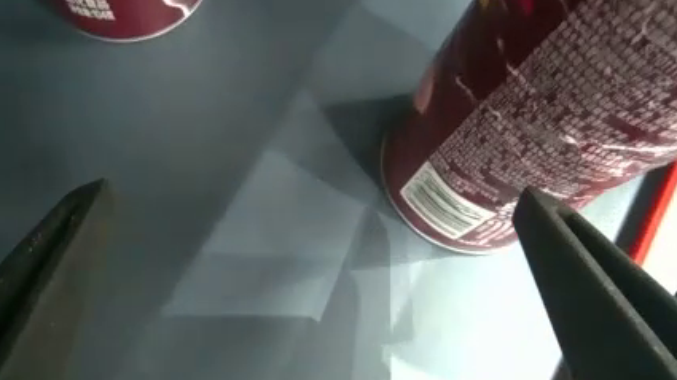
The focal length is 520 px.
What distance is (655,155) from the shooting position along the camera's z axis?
0.352 ft

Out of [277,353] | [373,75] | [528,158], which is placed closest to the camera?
[528,158]

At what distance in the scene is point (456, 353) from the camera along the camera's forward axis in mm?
187

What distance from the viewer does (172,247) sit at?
0.179 meters

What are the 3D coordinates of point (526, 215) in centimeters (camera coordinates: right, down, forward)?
(4.3, 0.6, 12.7)

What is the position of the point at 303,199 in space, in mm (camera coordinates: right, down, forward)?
(-13, 3, 192)

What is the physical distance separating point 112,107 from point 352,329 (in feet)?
0.394

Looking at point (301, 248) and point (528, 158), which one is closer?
point (528, 158)

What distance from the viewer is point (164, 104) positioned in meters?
0.193

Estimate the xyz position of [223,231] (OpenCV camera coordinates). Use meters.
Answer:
(-0.041, 0.015, 0.184)

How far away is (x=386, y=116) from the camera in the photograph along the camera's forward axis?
0.679ft

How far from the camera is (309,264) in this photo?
7.33 inches

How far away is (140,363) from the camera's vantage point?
0.545 ft

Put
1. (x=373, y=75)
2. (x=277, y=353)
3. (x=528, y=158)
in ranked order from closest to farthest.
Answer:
(x=528, y=158), (x=277, y=353), (x=373, y=75)

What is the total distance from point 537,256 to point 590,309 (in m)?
0.021

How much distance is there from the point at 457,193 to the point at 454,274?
0.050 meters

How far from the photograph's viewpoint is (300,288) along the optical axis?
0.183 metres

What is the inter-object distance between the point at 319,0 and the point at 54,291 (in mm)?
166

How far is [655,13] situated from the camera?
0.082 m

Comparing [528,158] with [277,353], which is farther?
[277,353]

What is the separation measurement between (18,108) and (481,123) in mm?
161
